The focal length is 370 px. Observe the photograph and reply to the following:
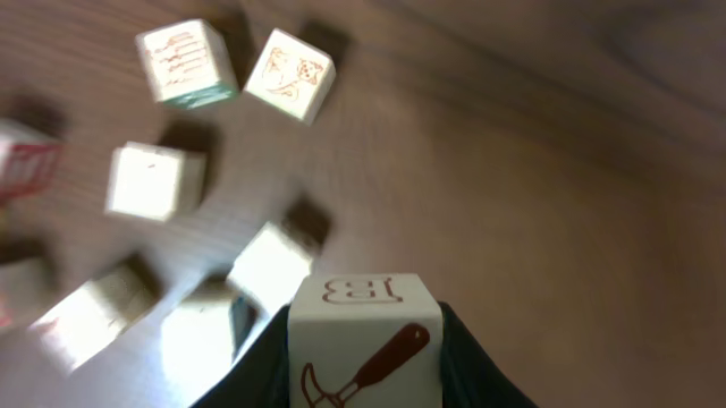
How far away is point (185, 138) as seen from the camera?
208 mm

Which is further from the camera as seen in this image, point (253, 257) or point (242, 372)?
point (253, 257)

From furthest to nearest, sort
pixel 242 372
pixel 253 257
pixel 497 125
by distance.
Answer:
1. pixel 497 125
2. pixel 253 257
3. pixel 242 372

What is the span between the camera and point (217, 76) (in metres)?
0.178

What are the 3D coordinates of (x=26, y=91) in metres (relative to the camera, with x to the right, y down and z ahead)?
(-0.187, -0.063, 0.205)

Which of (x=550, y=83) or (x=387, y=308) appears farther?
(x=550, y=83)

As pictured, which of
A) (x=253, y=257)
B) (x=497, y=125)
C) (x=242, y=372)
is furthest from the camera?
(x=497, y=125)

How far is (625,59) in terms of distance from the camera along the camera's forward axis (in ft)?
0.668

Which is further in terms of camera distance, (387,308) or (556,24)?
(556,24)

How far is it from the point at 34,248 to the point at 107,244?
4.3cm

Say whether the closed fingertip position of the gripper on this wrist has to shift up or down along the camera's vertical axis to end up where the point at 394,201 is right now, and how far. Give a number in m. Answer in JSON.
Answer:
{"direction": "up", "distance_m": 0.036}

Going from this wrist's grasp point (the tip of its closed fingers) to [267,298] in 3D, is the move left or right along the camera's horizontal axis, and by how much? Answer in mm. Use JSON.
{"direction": "left", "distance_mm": 47}

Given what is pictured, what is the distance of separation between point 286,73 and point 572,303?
0.208 metres

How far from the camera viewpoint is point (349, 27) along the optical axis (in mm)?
202

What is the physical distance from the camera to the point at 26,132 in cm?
19.9

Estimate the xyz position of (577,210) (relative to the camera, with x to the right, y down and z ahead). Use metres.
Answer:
(0.127, 0.005, 0.213)

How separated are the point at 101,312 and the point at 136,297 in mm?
20

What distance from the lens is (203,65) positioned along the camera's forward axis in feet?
0.581

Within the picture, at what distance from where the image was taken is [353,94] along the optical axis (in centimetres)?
20.6

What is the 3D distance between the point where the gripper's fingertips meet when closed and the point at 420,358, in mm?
28

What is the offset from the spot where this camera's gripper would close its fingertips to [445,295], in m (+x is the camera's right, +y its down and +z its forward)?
(0.051, 0.020, 0.124)

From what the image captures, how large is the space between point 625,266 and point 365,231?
0.156 m

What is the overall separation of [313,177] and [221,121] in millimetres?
60

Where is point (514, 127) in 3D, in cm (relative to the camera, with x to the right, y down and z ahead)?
(8.8, -4.2, 20.8)

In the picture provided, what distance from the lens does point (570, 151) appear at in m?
0.209

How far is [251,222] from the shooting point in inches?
8.40

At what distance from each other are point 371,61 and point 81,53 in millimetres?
162
